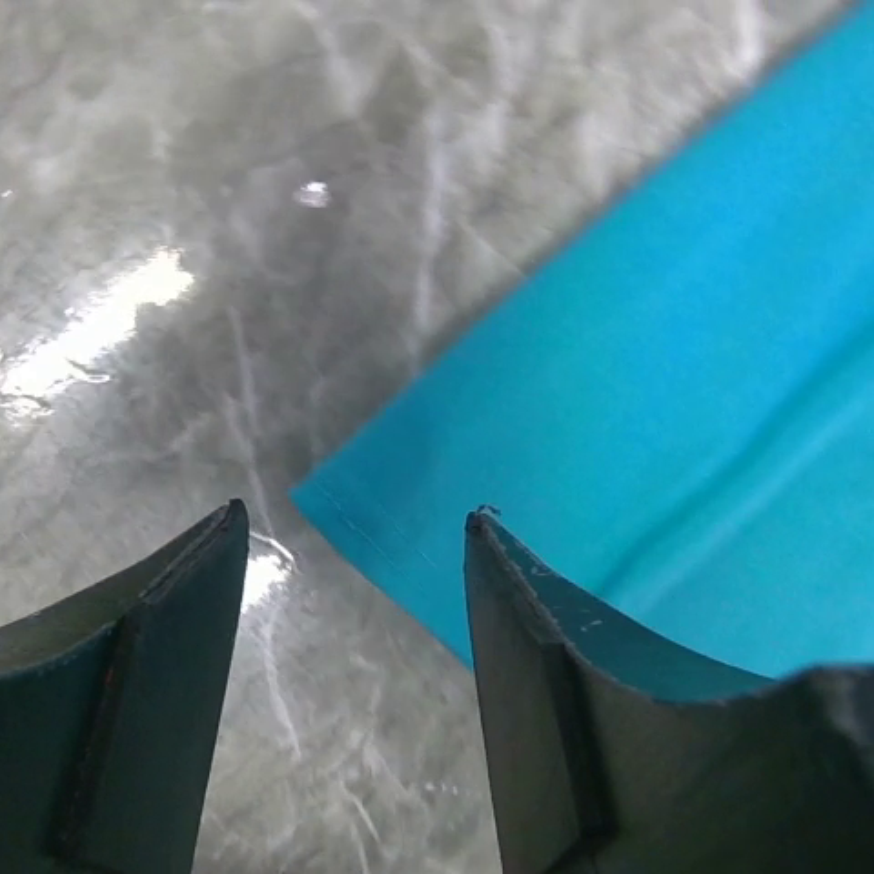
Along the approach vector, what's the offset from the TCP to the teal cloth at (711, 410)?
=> The teal cloth at (711, 410) is 5.8 centimeters ahead.
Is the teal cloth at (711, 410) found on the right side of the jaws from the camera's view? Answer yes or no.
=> Yes
